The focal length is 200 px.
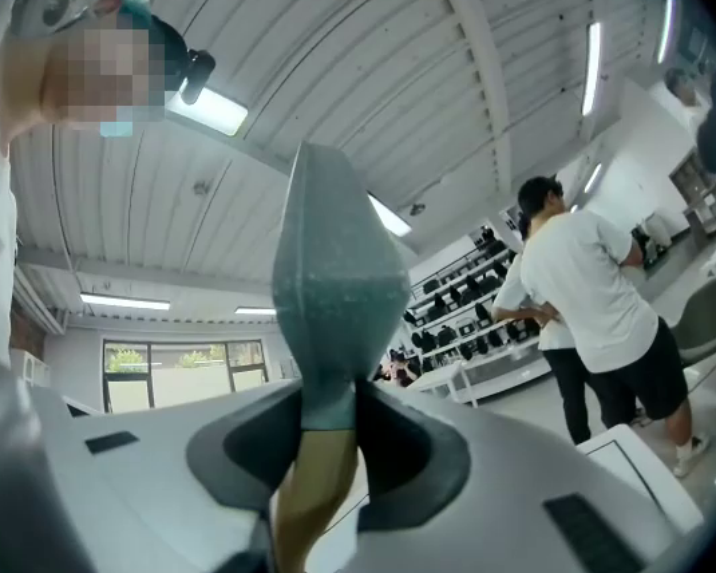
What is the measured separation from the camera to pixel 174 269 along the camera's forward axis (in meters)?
1.963

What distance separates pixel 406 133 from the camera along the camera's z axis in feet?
5.289

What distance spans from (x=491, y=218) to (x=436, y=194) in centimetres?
129.5

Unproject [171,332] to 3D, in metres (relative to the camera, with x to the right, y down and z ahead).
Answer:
(-3.553, 0.941, 2.904)

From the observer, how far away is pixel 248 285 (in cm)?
275.1

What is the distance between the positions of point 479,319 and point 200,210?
12.095 feet

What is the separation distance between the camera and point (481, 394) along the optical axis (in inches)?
103.62

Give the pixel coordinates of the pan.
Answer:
(333,284)

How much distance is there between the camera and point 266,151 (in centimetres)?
132.6

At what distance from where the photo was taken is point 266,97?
964 mm

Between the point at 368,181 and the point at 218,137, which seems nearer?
the point at 218,137

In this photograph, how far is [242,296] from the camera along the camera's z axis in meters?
2.792

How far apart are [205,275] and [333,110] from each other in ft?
8.237

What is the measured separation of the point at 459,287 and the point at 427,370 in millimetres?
1384

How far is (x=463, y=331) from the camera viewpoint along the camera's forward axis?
293.5 cm

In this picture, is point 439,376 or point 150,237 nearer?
point 150,237

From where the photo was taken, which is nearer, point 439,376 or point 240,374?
point 439,376

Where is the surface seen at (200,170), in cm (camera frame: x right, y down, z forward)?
(-126.3, -94.4, 119.4)
